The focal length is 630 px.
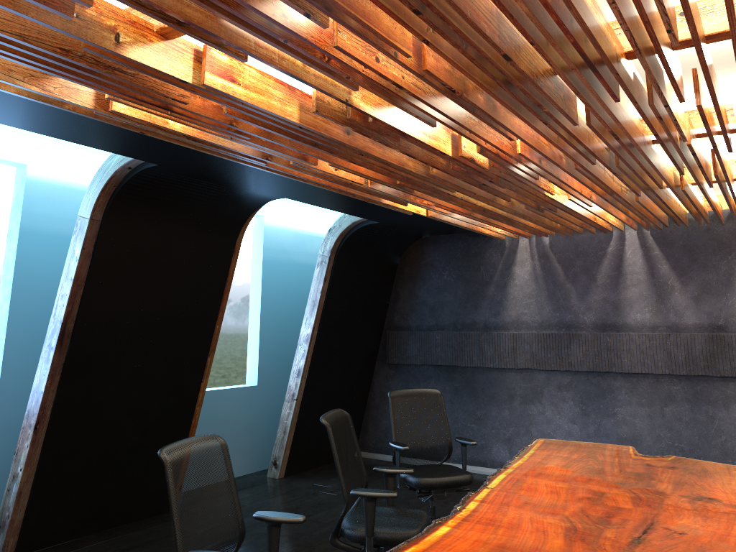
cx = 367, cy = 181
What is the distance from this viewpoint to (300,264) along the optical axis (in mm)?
9204

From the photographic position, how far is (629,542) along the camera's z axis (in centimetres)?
296

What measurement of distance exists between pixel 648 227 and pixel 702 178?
225cm

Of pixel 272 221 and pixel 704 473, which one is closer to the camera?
pixel 704 473

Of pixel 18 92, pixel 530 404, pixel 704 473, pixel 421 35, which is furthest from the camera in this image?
pixel 530 404

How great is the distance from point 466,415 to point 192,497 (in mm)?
5744

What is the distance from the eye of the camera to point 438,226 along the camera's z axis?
8000mm

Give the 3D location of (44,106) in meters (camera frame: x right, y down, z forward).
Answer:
(-1.87, -0.43, 3.65)

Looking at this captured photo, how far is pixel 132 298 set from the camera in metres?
5.55

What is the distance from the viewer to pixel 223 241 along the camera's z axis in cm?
632

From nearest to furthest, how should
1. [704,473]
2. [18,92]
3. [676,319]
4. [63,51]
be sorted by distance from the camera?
[63,51]
[18,92]
[704,473]
[676,319]

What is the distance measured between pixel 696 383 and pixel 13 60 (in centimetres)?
713

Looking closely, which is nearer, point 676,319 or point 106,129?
point 106,129

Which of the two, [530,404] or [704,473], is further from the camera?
[530,404]

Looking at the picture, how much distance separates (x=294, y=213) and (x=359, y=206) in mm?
2786

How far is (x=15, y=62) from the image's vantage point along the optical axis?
9.81 feet

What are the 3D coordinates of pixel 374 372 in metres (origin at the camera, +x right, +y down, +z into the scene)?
(0.10, 2.75, 9.05)

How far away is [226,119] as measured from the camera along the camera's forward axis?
355 centimetres

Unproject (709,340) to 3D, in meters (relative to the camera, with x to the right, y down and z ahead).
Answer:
(3.72, 1.73, 6.87)

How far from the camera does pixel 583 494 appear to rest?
3.79 m

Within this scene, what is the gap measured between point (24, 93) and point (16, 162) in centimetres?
315

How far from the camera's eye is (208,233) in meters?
6.14

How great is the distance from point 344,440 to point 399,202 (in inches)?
88.0
